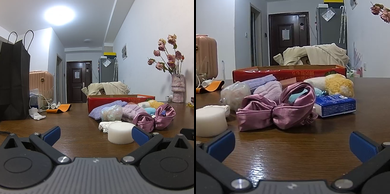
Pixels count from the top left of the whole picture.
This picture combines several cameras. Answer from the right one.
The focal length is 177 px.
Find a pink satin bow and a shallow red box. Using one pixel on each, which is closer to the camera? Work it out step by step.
Pink satin bow: at (278, 109), depth ~ 24.7 cm
Shallow red box: at (290, 74), depth ~ 47.3 cm
Compare the depths: 24.7 < 47.3
Closer to the camera: pink satin bow
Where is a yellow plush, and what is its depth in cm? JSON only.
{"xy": [338, 86], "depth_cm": 37.2}
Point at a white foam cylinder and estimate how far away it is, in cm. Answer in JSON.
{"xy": [208, 121], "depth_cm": 22.6}
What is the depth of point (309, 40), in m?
4.869
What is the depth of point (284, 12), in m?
4.766
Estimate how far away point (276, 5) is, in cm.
473.4
